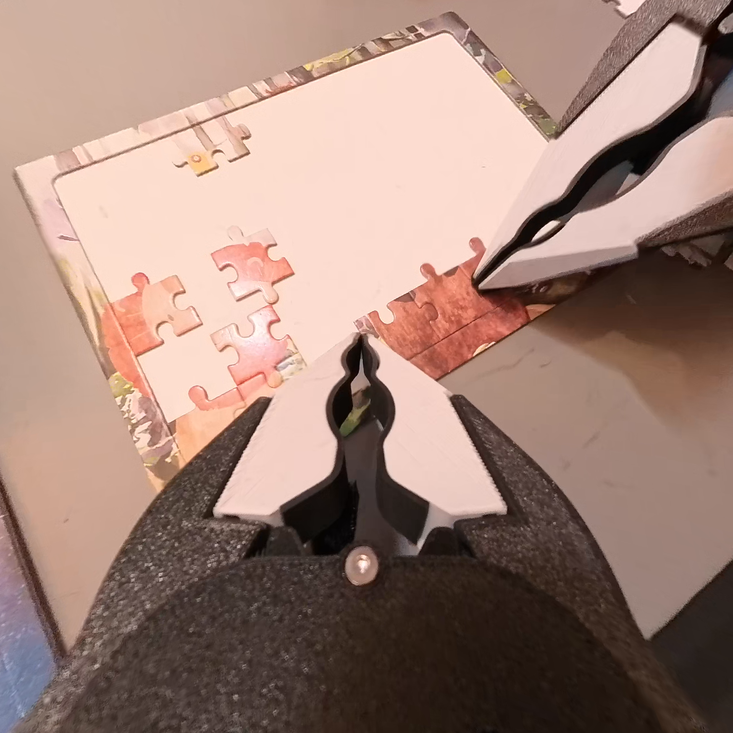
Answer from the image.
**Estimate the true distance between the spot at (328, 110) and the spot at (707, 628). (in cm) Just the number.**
32.2

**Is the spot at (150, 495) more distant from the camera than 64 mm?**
yes

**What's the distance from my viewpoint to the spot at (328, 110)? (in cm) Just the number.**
19.3

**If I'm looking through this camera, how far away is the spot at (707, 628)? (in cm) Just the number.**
12.7

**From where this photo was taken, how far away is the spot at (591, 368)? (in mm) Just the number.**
162

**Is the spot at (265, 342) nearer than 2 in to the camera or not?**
no

